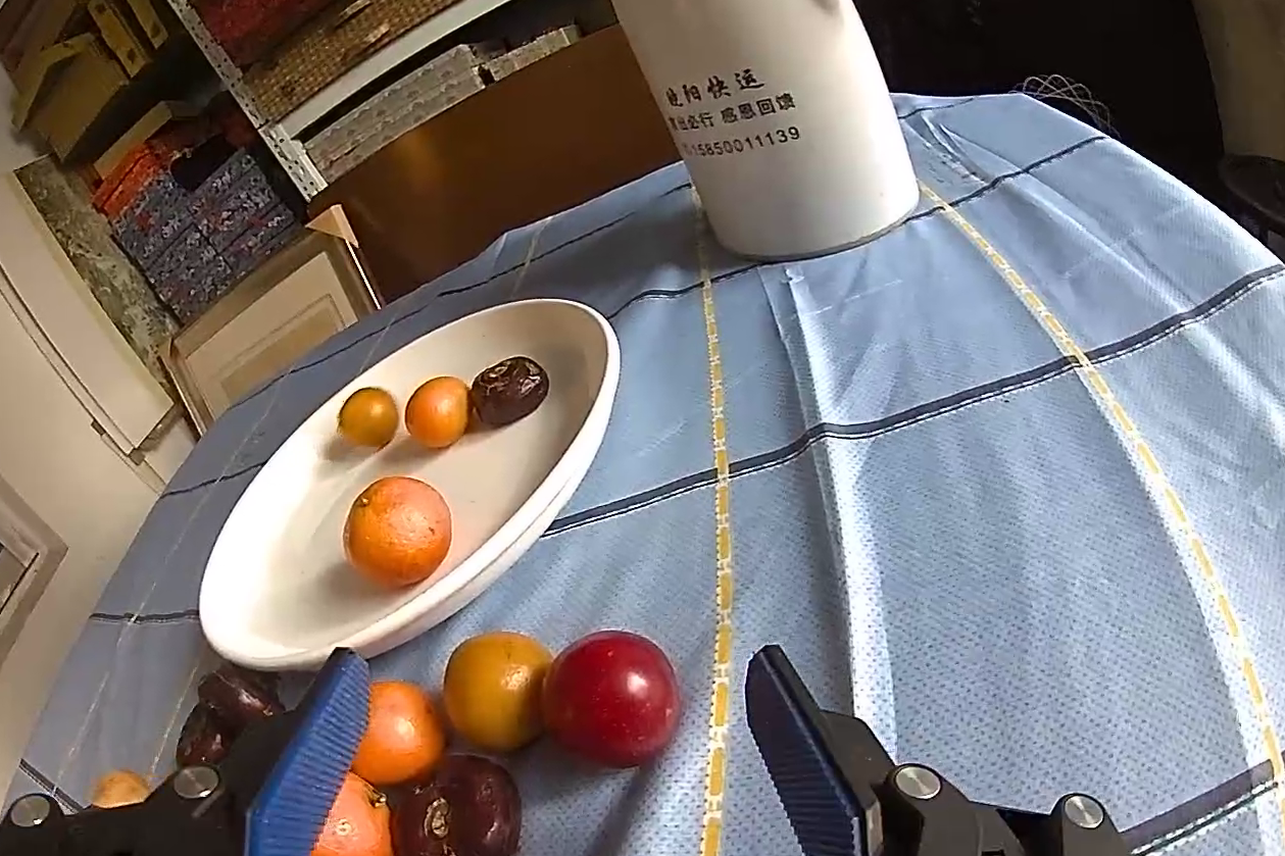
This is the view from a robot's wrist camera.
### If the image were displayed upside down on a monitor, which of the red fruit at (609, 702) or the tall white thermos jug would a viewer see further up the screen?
The red fruit

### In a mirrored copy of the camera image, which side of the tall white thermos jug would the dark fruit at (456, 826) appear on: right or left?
Right

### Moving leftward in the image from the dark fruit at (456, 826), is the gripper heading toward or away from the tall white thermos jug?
Away from

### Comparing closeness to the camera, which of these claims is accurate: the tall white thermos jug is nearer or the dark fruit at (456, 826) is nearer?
The dark fruit is nearer

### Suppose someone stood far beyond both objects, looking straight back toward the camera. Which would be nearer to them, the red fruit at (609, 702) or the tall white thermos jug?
The tall white thermos jug

